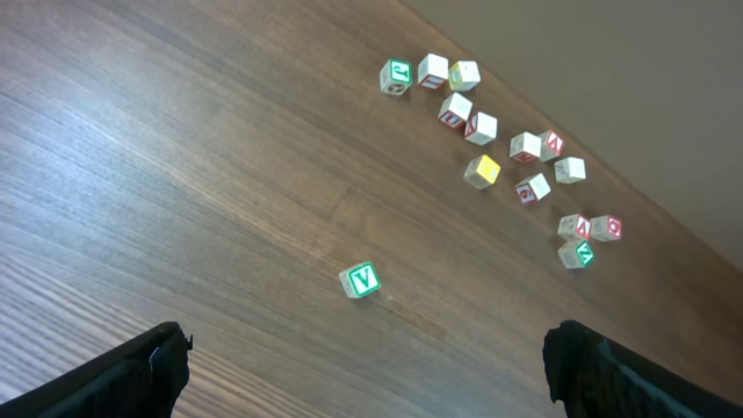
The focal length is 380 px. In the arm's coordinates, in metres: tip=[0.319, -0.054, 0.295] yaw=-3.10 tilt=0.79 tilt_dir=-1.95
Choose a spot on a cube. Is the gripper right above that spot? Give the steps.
Cube: at (360, 279)
Where the gripper would land: (252, 313)
Gap right in the image ≈ 0.104 m
Gap up in the image ≈ 0.037 m
Image right, in the arm's axes = (cos(yaw), sin(yaw)) = (cos(-3.10), sin(-3.10)) = (-0.999, -0.042)
Image up, in the arm's axes = (-sin(yaw), cos(yaw)) = (0.042, -0.999)
Move = gap right × image right + gap up × image up = 0.104 × (-0.999, -0.042) + 0.037 × (0.042, -0.999) = (-0.102, -0.041) m
Goal = tip + move = (0.319, -0.054) + (-0.102, -0.041) = (0.217, -0.095) m
Length of the move = √((-0.102)² + (-0.041)²) = 0.110 m
Lined up (within 0.02 m)? 0.110 ≥ 0.02, so no
